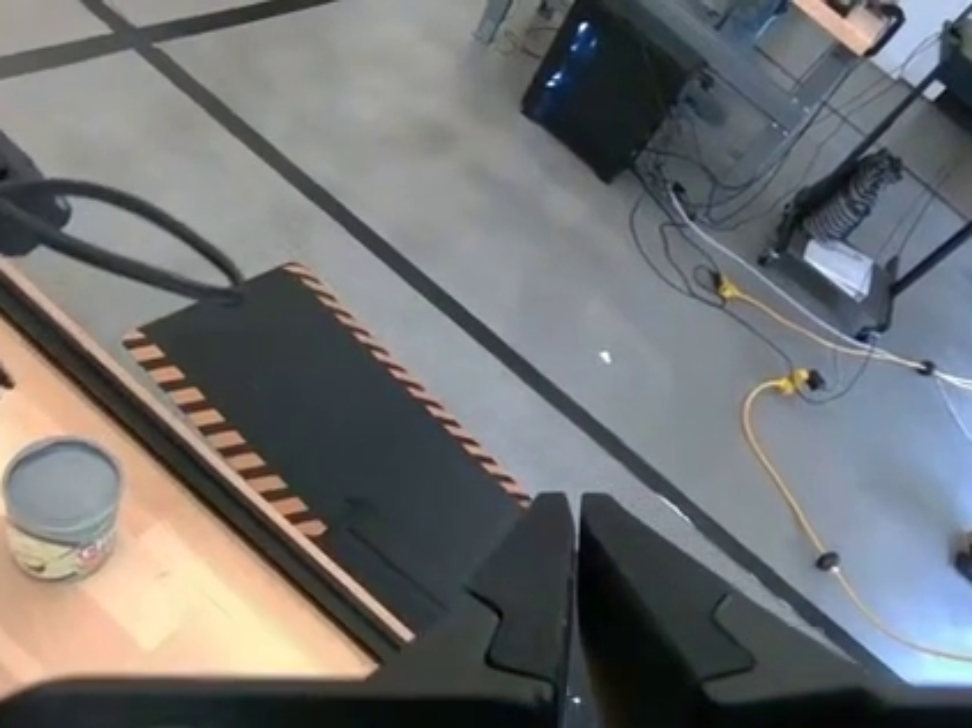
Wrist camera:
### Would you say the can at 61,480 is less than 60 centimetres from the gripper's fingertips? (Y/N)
Y

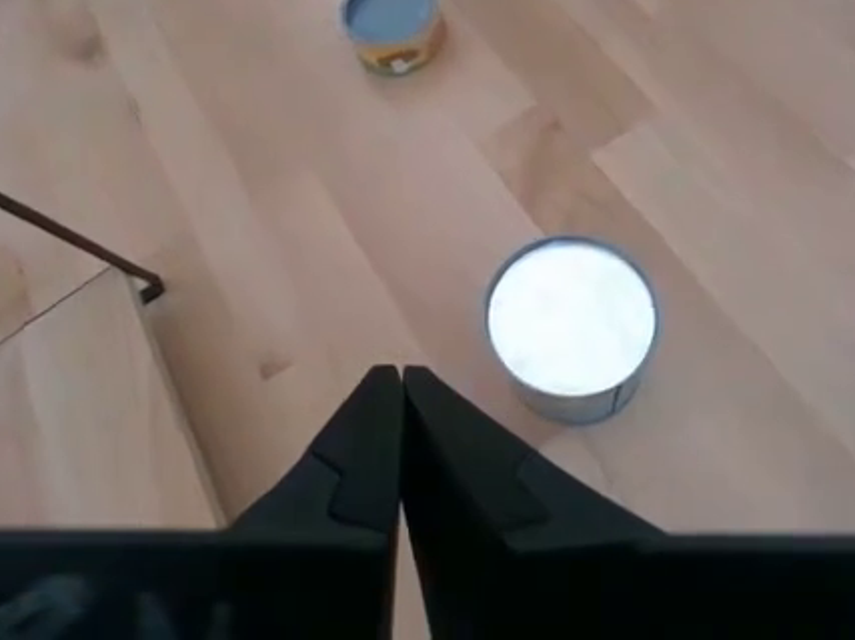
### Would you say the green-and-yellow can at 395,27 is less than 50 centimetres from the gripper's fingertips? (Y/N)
Y

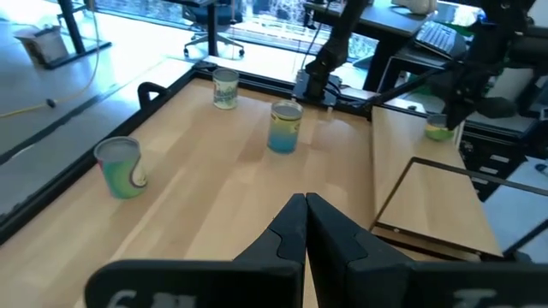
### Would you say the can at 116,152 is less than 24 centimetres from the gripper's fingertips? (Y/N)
N

